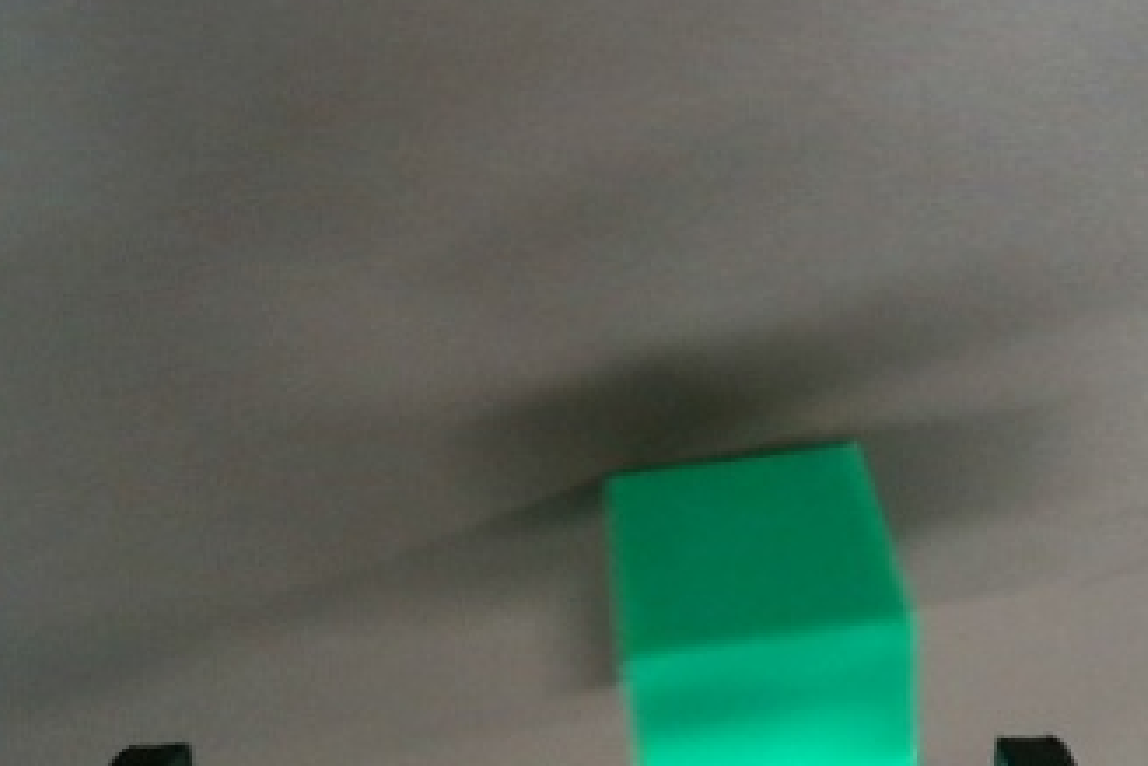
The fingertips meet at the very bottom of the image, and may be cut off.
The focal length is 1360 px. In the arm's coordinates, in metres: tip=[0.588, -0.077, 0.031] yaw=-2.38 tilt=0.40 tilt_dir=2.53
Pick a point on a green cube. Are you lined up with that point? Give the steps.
Green cube: pixel (764, 641)
Spot straight below the gripper: (587, 529)
Gap right in the picture ~ 0.019 m
Gap up in the picture ~ 0.015 m (measured in the arm's xy plane; from this camera angle, the point appears below the landing spot)
Picture right, in the arm's axes = (cos(yaw), sin(yaw)) = (cos(-2.38), sin(-2.38)) = (-0.724, -0.690)
Picture up, in the arm's axes = (-sin(yaw), cos(yaw)) = (0.690, -0.724)
Move = gap right * picture right + gap up * picture up = 0.019 * (-0.724, -0.690) + 0.015 * (0.690, -0.724) = (-0.003, -0.024) m
New position = tip + move = (0.588, -0.077) + (-0.003, -0.024) = (0.585, -0.101) m
Distance to move = sqrt((-0.003)**2 + (-0.024)**2) = 0.024 m
Lined up (within 0.02 m)? 0.024 >= 0.02, so no
